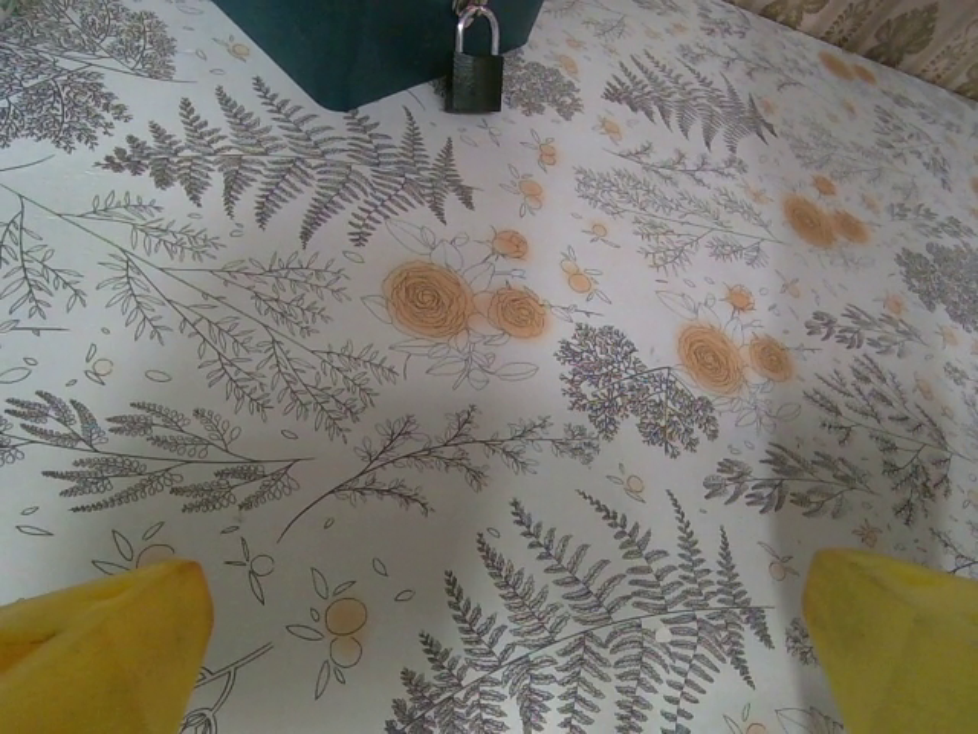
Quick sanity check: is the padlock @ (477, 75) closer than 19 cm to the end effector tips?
Nope.
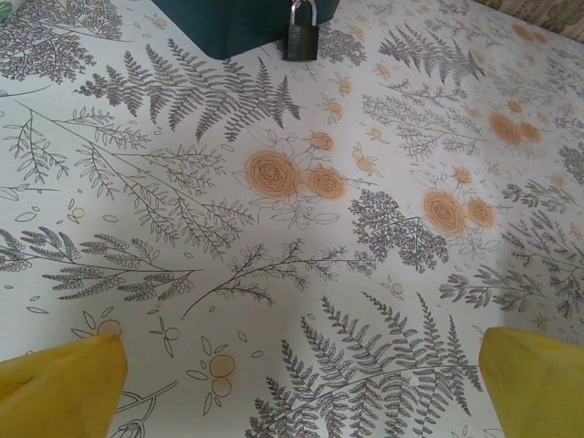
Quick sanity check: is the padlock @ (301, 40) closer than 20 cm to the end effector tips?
Nope.
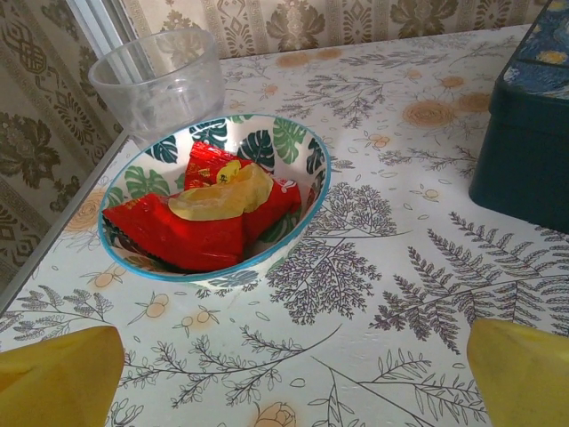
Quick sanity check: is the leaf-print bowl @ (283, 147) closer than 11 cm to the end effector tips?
Nope.
